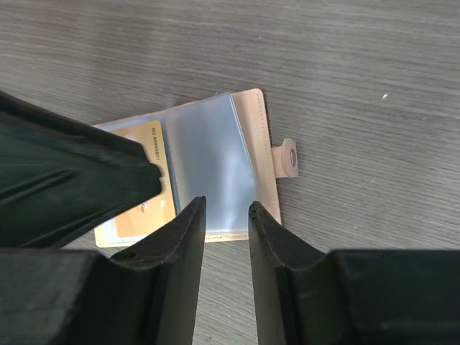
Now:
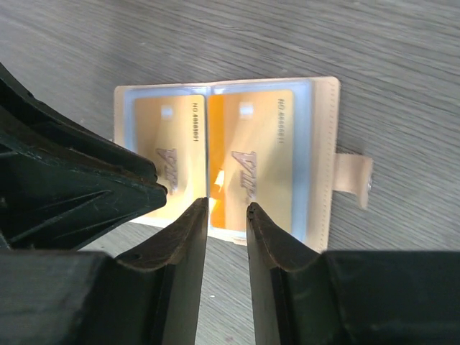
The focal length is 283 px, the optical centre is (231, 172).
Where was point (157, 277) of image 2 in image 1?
on the gripper
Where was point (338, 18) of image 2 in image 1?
[249, 49]
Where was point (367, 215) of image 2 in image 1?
[300, 195]
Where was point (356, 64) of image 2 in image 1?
[268, 80]
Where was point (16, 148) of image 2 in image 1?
out of view
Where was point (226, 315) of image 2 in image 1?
[202, 316]
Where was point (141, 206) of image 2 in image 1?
moved
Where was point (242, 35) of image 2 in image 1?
[180, 71]
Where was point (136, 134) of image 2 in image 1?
hidden
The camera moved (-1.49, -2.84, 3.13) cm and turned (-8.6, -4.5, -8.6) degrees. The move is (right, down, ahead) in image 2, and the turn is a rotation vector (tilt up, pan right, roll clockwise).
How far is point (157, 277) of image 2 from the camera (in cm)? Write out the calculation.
In image 1: it moves with the camera, so can't triangulate
Depth ≈ 5.0 cm
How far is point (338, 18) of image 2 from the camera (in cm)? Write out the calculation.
In image 1: (249, 49)
Lens distortion: small
With the camera's turn undone = (249, 49) rotated by (8.6, 4.5, 8.6) degrees = (297, -1)
Disparity in x = 297 - 338 = -41 px
Pixels from centre = 297 - 231 = 66 px
Depth = (focal length · move right - pixels from centre · move ahead) / disparity = (283 · (-1.49) - 66 · 3.13) / (-41) = (-421.67 - 206.58) / (-41) = -628.25 / (-41) = 15.3 cm
